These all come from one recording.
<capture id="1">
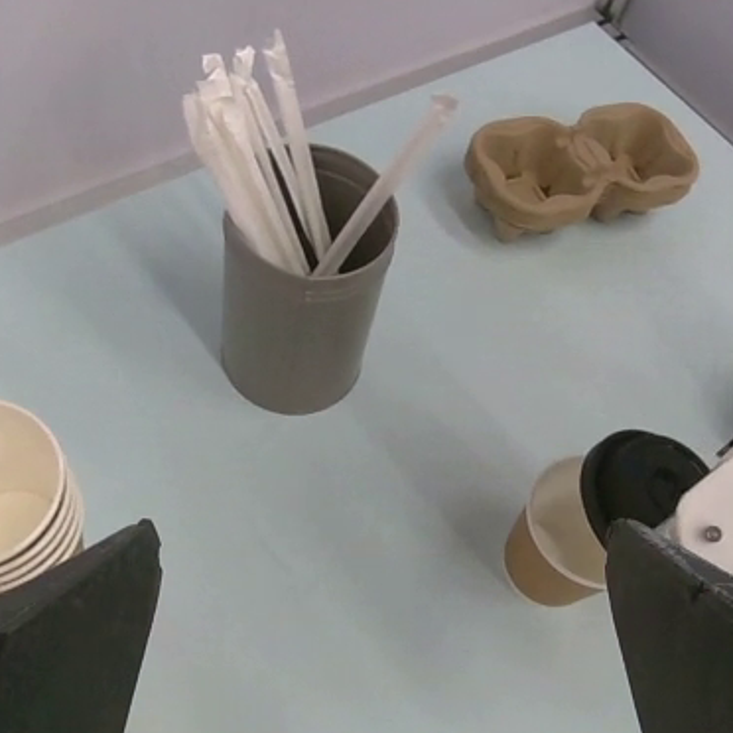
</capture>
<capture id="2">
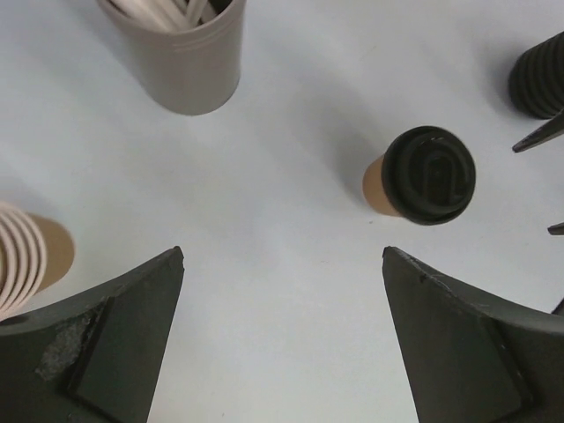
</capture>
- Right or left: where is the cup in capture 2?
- Left.
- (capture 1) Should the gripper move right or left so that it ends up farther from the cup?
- Left.
